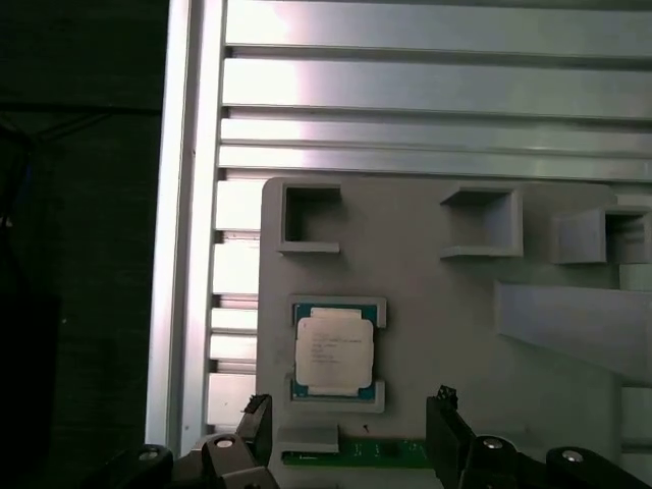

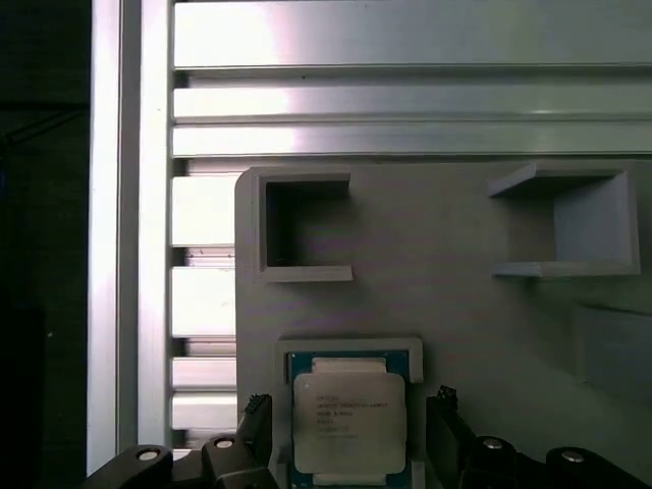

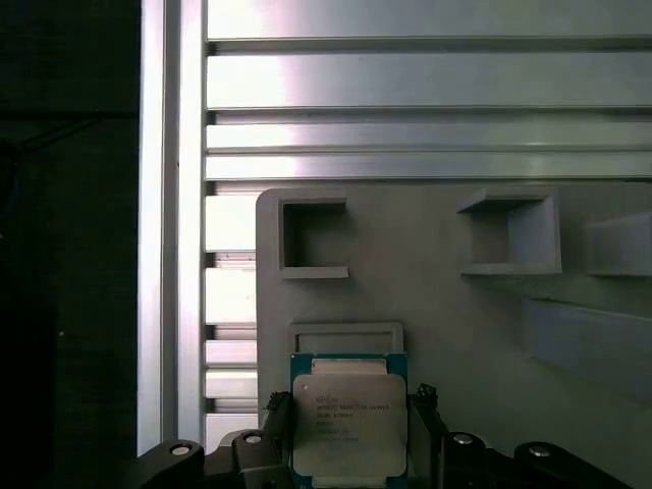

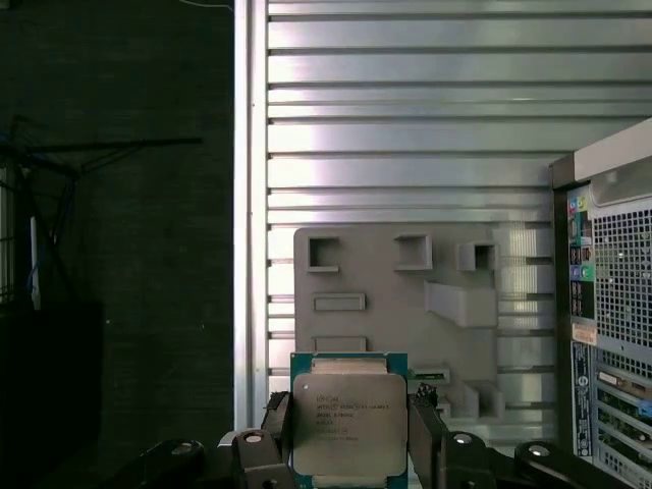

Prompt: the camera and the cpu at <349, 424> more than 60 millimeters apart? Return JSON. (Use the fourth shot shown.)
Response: {"answer": true}

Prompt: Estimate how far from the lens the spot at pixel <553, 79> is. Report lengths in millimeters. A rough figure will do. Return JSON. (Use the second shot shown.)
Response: {"answer_mm": 178}

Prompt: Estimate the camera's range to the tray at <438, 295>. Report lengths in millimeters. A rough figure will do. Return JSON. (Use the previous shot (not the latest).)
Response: {"answer_mm": 214}

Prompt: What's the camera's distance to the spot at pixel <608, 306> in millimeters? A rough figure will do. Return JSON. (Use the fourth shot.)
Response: {"answer_mm": 369}

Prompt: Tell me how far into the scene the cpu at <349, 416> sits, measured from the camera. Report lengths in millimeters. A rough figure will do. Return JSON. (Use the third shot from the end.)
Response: {"answer_mm": 152}

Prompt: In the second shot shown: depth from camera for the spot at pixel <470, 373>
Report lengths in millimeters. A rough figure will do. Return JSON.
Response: {"answer_mm": 167}

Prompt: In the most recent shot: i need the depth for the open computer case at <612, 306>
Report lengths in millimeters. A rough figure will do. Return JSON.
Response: {"answer_mm": 362}

